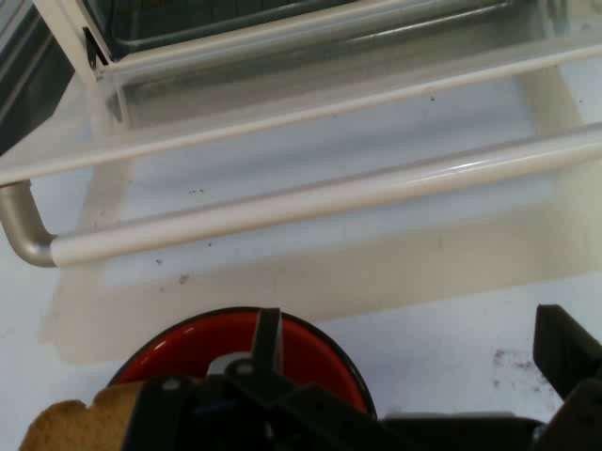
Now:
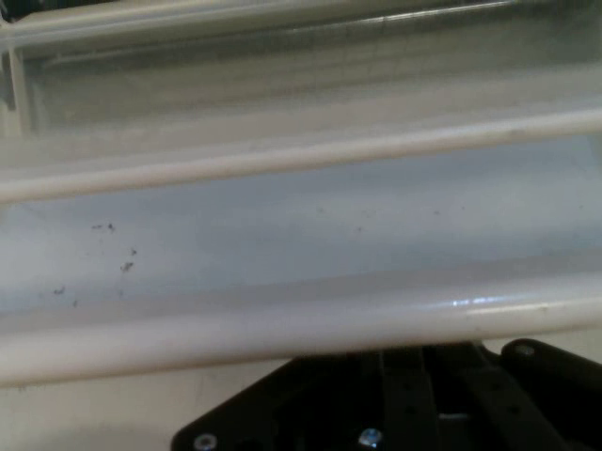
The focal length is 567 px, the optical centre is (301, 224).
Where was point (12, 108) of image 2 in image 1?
[120, 120]
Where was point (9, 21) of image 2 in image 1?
[113, 61]
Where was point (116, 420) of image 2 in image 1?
[225, 302]
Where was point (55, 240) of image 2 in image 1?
[164, 204]
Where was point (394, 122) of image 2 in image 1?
[373, 92]
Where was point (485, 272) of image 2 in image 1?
[426, 164]
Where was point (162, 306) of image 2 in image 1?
[267, 197]
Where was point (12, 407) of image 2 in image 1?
[157, 303]
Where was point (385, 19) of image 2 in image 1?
[374, 36]
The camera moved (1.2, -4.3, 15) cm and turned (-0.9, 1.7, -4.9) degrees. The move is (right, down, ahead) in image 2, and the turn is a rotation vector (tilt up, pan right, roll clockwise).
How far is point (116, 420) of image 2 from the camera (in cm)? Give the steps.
Same point in image 1: (225, 302)
Lens distortion: small
With the camera's turn undone = (225, 302) rotated by (0.9, -1.7, 4.9) degrees = (202, 286)
Disparity in y = 286 − 420 = -134 px
Pixels from centre = 286 − 224 = 62 px
Depth = (focal length × move down − pixels from centre × move ahead) ÷ disparity = (567 × (-4.3) − 62 × 15) ÷ (-134) = (-2438.1 − 930) ÷ (-134) = -3368.1 ÷ (-134) = 25.1 cm
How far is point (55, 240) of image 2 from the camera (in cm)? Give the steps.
Same point in image 1: (164, 204)
Lens distortion: small
With the camera's turn undone = (164, 204) rotated by (0.9, -1.7, 4.9) degrees = (149, 182)
Disparity in x = 149 − 55 = 94 px
Pixels from centre = 149 − 301 = -152 px
Depth = (focal length × move right − pixels from centre × move ahead) ÷ disparity = (567 × 1.2 − (-152) × 15) ÷ 94 = (680.4 − (-2280)) ÷ 94 = 2960.4 ÷ 94 = 31.5 cm
